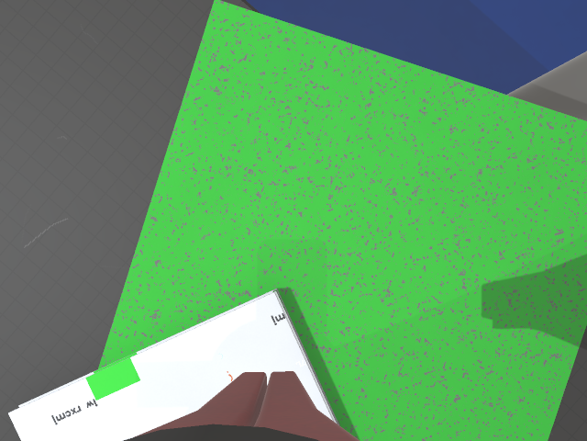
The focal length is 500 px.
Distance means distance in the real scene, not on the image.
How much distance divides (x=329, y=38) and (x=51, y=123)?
0.496 ft

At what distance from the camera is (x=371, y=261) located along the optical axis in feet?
0.866

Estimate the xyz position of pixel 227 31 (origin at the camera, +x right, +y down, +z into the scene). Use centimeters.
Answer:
(-3.4, -9.8, 26.2)

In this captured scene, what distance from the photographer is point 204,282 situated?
0.870 ft

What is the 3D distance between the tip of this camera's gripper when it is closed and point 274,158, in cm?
15.0

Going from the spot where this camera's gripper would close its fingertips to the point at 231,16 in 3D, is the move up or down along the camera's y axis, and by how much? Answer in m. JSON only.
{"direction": "up", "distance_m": 0.154}

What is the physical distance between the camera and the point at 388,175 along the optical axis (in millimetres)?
263

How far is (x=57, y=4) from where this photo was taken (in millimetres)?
263

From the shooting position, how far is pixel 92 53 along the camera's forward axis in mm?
263

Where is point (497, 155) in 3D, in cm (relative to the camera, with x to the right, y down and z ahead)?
(10.7, -3.4, 26.2)

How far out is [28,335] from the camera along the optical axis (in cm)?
26.8

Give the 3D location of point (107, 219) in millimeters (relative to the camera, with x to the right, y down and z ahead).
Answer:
(-97, -1, 266)

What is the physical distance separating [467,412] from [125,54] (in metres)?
0.260

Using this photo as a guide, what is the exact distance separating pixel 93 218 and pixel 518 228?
22.4 cm

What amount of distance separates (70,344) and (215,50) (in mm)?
172

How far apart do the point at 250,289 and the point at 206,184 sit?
0.060 metres

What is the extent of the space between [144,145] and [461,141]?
16.6cm

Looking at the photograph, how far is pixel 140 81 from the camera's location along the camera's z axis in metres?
0.264

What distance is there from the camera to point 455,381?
0.265 m

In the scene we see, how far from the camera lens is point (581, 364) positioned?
0.869 feet

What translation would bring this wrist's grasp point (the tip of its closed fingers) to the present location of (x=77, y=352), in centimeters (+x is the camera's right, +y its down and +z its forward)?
(-10.7, 2.1, 13.1)
